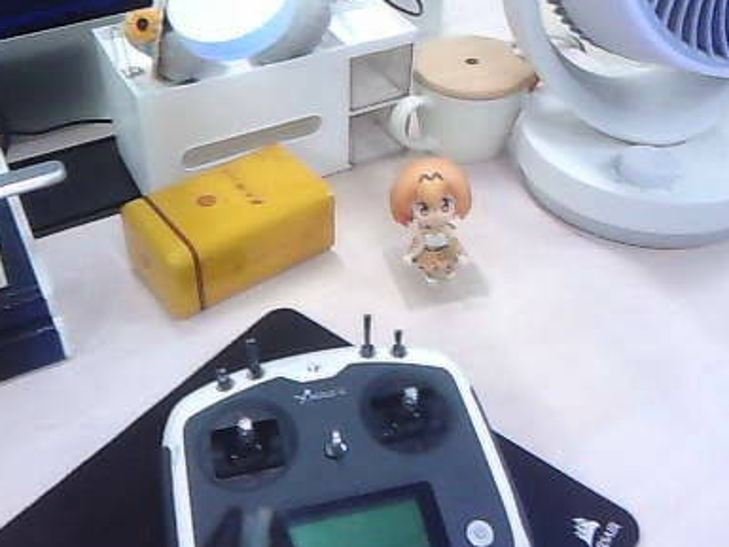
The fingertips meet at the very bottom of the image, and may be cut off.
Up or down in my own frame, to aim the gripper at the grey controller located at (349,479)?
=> Down
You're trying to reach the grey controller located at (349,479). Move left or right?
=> Right
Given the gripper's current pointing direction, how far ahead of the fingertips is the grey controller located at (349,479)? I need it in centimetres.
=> 24.3 centimeters
